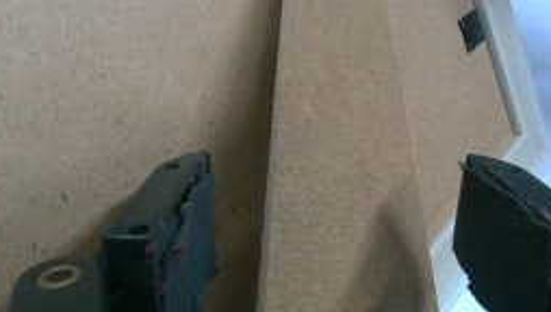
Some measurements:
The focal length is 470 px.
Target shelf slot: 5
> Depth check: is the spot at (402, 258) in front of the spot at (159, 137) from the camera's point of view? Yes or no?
Yes
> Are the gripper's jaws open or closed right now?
Open.
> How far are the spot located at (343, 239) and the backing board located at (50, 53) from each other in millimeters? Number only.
81
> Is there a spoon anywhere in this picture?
No, there isn't.
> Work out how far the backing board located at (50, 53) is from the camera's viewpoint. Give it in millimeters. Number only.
113
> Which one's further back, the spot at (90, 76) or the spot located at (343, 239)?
spot at (90, 76)
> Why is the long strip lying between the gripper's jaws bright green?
The strip is actually brown, not green.
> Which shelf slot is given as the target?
Slot 5.
